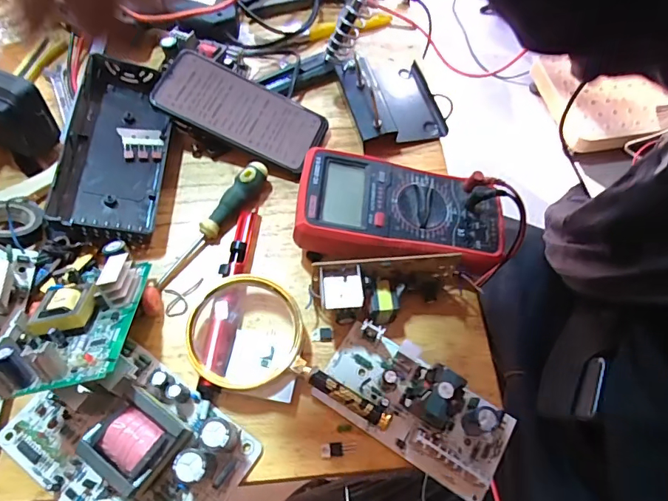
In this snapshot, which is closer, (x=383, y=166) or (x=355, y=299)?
(x=355, y=299)

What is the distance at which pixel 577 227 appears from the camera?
0.343 metres

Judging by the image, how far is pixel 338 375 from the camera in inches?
14.03

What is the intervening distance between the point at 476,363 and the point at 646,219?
0.550 ft

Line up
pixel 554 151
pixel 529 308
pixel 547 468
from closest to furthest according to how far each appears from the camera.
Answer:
1. pixel 547 468
2. pixel 529 308
3. pixel 554 151

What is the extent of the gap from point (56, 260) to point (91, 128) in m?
0.130

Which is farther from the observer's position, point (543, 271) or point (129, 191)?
point (543, 271)

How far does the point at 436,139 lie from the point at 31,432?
44.7 centimetres

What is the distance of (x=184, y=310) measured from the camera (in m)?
0.376

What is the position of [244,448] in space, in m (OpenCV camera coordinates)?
(-0.067, 0.149, 0.330)

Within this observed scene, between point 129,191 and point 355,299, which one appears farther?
point 129,191

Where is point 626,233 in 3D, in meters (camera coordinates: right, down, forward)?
(0.190, -0.011, 0.286)

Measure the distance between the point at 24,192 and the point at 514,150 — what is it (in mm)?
1240

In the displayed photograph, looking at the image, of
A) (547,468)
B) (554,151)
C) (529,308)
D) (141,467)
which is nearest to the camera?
(141,467)

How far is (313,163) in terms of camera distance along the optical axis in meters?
0.382

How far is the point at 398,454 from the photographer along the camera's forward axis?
334mm

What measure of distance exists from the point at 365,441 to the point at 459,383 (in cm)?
8.6

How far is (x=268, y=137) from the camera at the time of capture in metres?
0.435

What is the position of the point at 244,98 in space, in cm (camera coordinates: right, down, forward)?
(-8.9, -15.2, 44.0)

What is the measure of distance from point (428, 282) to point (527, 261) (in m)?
0.244

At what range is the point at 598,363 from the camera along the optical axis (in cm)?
36.7

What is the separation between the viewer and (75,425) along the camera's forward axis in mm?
329

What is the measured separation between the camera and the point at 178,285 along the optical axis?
0.387 meters
